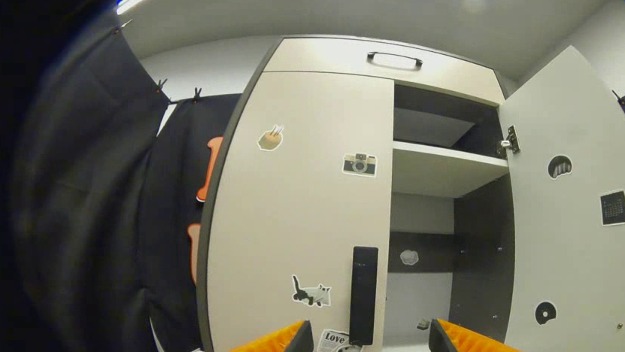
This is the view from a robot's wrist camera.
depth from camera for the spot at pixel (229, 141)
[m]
0.378m

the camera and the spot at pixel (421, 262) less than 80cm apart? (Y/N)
Y

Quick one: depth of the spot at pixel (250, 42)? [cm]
195.6cm

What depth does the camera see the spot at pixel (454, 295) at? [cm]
47.1cm

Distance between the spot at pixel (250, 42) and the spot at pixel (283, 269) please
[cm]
239.6cm

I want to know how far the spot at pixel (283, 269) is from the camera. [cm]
29.7cm

